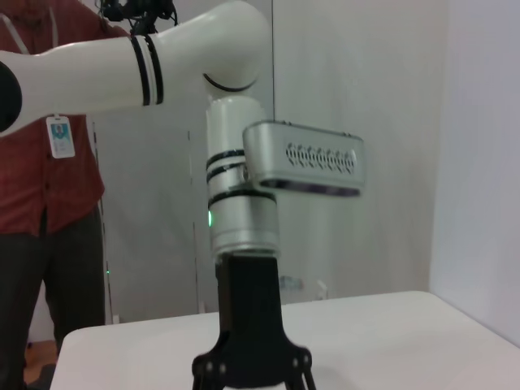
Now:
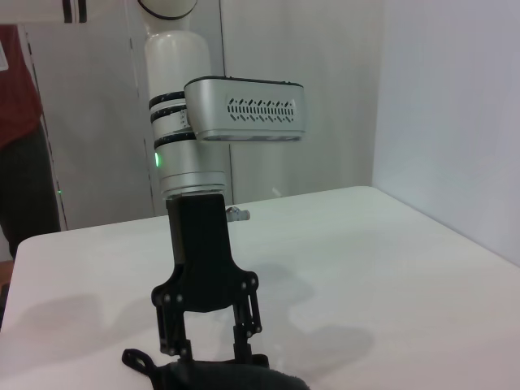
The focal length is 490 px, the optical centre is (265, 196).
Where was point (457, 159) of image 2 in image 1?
out of view
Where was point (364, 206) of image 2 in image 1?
[421, 314]
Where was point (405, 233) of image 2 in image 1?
[468, 349]
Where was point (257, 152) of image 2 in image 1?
[304, 242]
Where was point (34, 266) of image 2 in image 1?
[79, 362]
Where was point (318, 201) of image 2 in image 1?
[370, 304]
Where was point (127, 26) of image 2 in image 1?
[186, 120]
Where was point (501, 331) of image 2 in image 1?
out of view
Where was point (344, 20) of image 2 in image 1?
[397, 121]
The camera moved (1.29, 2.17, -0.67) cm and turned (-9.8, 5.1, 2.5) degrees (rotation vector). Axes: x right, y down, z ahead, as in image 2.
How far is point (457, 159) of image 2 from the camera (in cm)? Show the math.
Match in image 1: out of view, so can't triangulate
Estimated depth ≈ 68.0 cm
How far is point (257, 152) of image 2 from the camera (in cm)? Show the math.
Match in image 1: (304, 242)
Lens distortion: small
With the camera's turn undone = (304, 242) rotated by (9.8, -5.1, -2.5) degrees = (260, 157)
Disparity in y = 157 − 152 = 5 px, too small to triangulate
Estimated depth ≈ 184.4 cm
